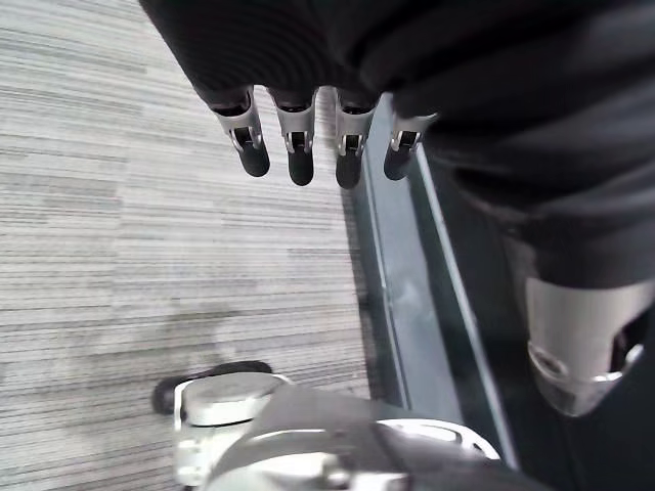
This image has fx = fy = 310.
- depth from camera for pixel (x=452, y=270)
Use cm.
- 59.2 cm
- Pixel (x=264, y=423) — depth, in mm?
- 165 mm
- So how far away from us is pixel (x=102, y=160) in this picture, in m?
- 0.563 m
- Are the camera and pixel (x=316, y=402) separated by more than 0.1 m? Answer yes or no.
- yes
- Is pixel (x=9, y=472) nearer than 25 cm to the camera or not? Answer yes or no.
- no
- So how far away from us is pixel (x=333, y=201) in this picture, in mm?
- 715 mm
